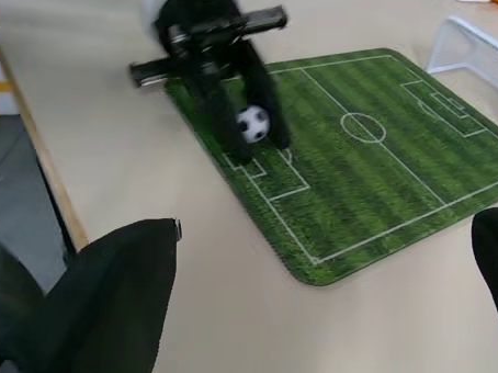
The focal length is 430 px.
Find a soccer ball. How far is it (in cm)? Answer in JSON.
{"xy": [255, 124], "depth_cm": 26.9}
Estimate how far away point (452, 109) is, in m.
0.365
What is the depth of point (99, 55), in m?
0.324
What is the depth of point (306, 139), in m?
0.296
